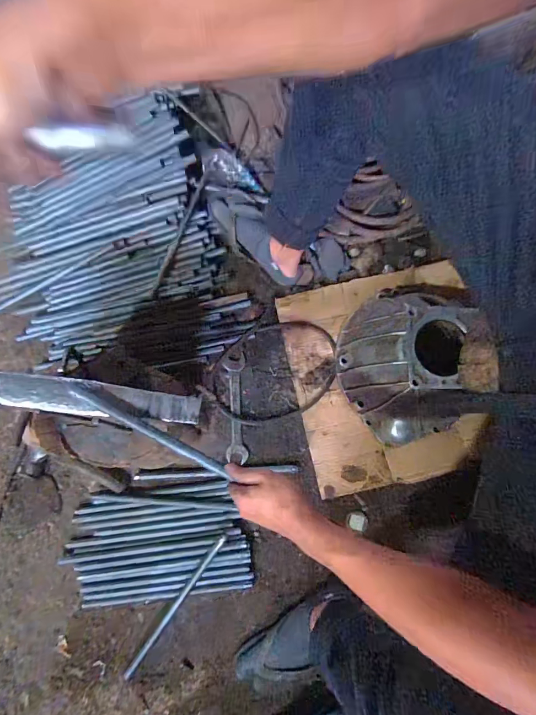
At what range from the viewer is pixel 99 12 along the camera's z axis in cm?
20.1

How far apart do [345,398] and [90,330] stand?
561mm

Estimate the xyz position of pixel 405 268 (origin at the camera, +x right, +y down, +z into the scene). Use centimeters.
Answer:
(30.7, -19.8, 88.1)

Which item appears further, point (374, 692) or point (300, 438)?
point (300, 438)

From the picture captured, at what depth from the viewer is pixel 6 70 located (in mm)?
194

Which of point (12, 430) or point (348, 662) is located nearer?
point (348, 662)

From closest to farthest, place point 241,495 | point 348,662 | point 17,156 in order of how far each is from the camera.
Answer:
point 17,156, point 241,495, point 348,662

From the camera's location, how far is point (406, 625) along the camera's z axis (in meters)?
0.310

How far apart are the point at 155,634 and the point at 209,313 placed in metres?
0.654

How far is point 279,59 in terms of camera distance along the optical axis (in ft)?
0.834

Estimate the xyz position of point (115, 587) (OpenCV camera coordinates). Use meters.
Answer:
(-0.295, 0.448, 0.745)

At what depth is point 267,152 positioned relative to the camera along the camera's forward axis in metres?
0.937

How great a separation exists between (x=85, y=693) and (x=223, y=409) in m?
0.595

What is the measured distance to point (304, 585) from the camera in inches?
29.03

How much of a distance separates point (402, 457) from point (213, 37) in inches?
29.97

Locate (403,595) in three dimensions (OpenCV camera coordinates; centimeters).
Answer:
(11.5, 20.2, 32.4)

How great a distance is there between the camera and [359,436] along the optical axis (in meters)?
0.823

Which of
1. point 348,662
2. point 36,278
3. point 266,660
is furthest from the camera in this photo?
point 36,278

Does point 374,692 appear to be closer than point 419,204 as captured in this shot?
Yes

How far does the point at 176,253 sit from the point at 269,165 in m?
0.322

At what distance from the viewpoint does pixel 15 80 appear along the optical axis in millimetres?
198

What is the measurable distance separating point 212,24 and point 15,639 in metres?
1.015

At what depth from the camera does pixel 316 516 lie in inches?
16.72
